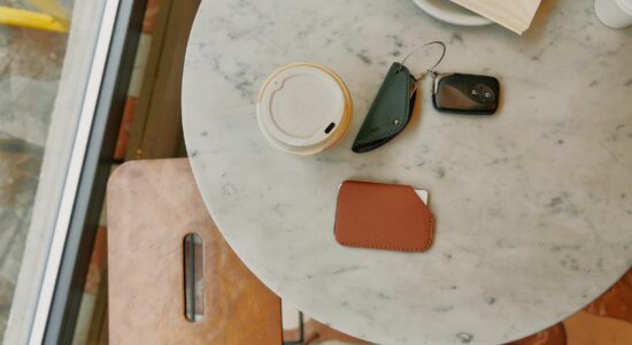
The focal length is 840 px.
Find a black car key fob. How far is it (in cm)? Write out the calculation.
Location: (465, 93)
Edges: (432, 92), (499, 97)
Apparent size = sqrt((499 - 432)^2 + (97 - 92)^2) = 67 px
Actual size ≈ 6.7 cm
Depth = focal length * actual size / apparent size = 840 * 6.7 / 67 = 84.0 cm
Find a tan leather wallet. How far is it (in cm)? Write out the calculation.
Location: (383, 217)
Edges: (336, 207), (432, 229)
Apparent size = sqrt((432 - 336)^2 + (229 - 207)^2) = 98 px
Actual size ≈ 9.9 cm
Depth = focal length * actual size / apparent size = 840 * 9.9 / 98 = 84.9 cm
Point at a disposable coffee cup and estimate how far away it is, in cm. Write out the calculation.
Location: (303, 108)
Edges: (257, 121), (349, 96)
Apparent size = sqrt((349 - 257)^2 + (121 - 96)^2) = 95 px
Actual size ≈ 9.2 cm
Depth = focal length * actual size / apparent size = 840 * 9.2 / 95 = 81.3 cm
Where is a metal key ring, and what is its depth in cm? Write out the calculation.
Location: (433, 66)
Edges: (398, 71), (445, 46)
Apparent size = sqrt((445 - 398)^2 + (71 - 46)^2) = 53 px
Actual size ≈ 5.5 cm
Depth = focal length * actual size / apparent size = 840 * 5.5 / 53 = 87.2 cm
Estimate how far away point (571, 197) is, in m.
0.84
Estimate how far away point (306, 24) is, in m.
0.87
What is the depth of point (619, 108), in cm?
85.3
